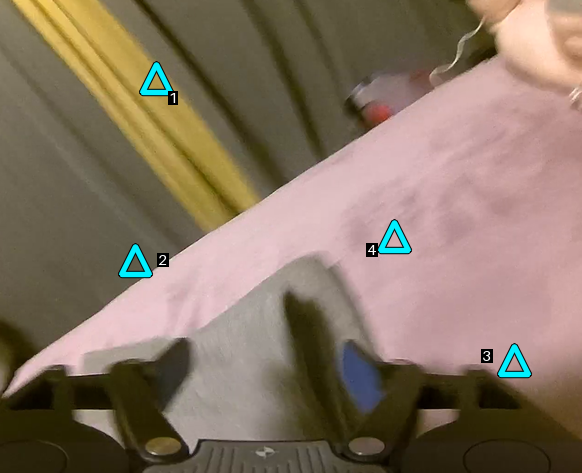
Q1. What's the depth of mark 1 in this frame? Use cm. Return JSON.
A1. {"result_cm": 99.7}

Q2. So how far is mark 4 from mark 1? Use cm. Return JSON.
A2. {"result_cm": 101.0}

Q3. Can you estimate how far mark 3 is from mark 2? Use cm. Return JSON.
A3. {"result_cm": 138.2}

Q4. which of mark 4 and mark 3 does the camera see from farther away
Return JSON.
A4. {"result": "mark 4"}

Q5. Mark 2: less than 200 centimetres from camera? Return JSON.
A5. {"result": true}

